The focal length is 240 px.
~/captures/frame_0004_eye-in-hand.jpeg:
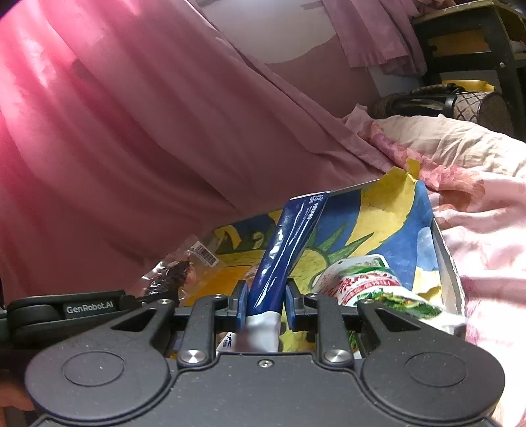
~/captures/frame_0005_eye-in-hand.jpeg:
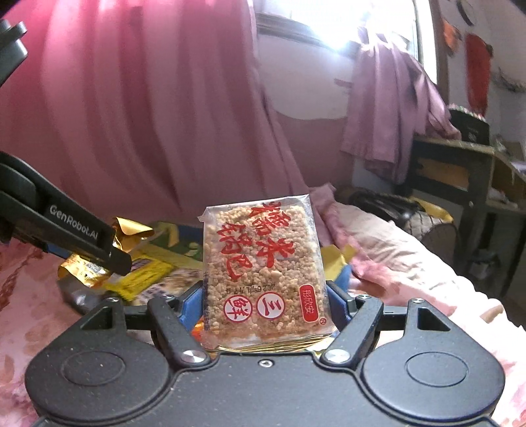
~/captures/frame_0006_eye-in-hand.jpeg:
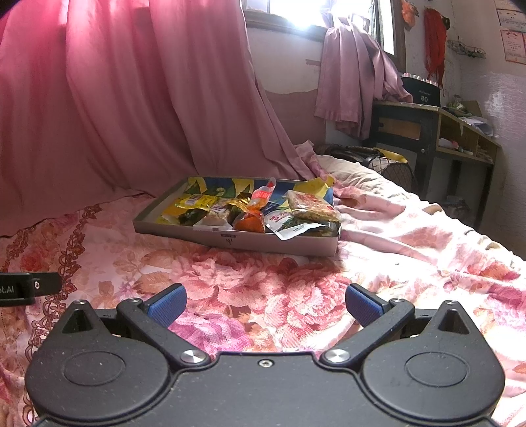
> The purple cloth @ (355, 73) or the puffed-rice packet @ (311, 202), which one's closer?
The puffed-rice packet
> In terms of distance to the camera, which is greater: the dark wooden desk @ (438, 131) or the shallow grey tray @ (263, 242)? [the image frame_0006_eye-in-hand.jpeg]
The dark wooden desk
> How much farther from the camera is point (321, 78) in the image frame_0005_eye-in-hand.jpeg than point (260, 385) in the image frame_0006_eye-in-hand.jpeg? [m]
0.595 m
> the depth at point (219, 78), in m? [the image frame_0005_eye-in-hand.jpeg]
About 0.521 m
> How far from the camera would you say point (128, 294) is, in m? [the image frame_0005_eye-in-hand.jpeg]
About 0.218 m
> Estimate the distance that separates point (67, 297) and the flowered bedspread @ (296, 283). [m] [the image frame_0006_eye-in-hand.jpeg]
About 0.338 m
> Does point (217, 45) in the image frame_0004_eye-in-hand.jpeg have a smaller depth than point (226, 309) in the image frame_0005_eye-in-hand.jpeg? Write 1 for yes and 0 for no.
0
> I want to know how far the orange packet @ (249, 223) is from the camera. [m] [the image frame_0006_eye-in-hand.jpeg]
About 0.372 m
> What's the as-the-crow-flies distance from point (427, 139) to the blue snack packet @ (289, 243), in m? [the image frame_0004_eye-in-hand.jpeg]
About 0.315 m
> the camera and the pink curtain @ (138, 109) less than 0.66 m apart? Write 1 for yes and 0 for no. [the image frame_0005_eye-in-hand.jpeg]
1
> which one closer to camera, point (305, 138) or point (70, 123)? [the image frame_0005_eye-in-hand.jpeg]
Point (70, 123)
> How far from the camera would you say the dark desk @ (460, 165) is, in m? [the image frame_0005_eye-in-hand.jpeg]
About 0.545 m
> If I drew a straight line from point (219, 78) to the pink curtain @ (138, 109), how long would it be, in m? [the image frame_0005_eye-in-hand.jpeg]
About 0.212 m
